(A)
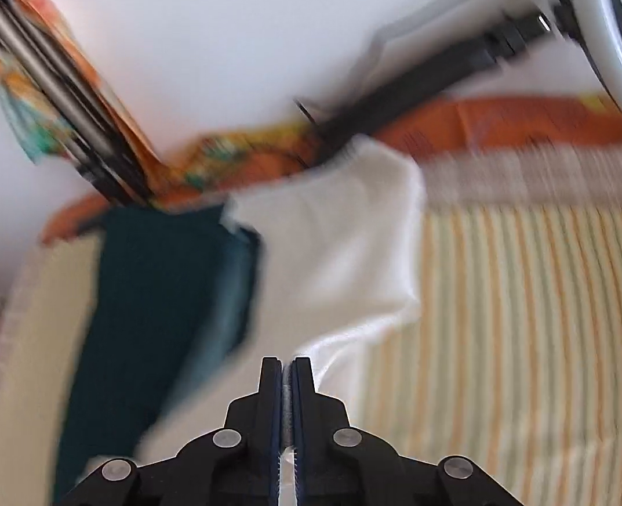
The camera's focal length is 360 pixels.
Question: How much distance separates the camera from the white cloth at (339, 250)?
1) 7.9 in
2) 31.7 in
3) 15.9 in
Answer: 1

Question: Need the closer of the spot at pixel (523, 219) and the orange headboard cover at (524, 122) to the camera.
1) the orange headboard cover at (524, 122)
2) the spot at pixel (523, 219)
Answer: 2

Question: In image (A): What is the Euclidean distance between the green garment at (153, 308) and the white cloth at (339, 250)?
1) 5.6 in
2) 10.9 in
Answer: 1

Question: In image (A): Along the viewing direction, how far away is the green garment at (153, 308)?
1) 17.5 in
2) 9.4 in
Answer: 2

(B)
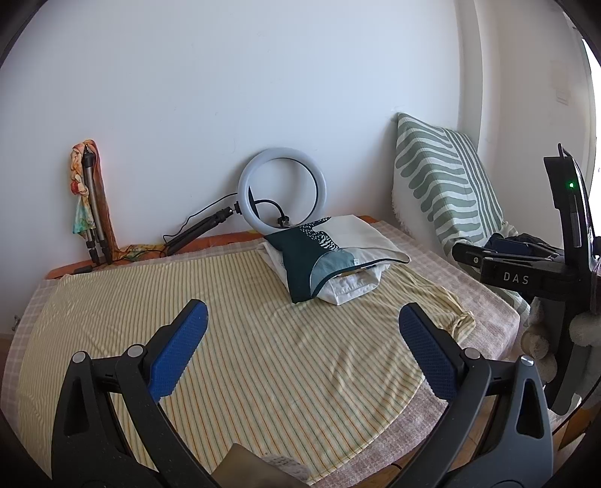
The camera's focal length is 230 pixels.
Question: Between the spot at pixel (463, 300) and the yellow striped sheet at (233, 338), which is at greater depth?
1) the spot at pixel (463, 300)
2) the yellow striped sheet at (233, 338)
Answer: 1

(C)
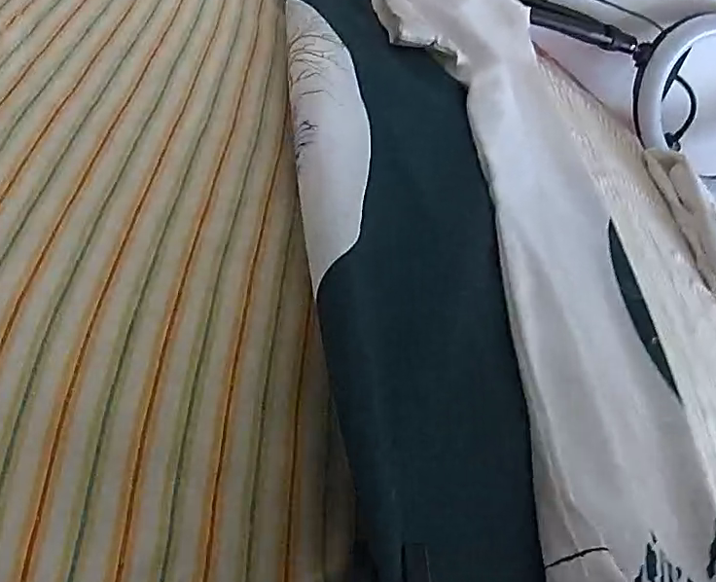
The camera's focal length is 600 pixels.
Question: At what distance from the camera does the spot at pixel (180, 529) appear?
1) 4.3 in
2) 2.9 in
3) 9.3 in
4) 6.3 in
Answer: 1

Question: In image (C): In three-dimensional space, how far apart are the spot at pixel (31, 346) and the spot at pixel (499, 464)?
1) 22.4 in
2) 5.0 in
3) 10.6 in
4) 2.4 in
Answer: 2

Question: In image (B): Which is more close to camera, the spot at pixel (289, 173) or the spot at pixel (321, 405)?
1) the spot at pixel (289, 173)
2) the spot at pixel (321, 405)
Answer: 2

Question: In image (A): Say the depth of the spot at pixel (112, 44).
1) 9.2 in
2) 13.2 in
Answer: 1

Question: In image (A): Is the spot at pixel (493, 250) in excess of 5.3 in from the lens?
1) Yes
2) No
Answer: 1

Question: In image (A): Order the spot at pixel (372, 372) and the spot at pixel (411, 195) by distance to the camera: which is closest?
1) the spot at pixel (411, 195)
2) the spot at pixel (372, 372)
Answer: 2

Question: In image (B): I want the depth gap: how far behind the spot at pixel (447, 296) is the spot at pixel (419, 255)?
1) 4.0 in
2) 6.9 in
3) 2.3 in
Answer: 2

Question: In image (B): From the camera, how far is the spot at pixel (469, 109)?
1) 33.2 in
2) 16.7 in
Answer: 1

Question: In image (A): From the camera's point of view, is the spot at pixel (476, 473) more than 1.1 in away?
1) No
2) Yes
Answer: 2

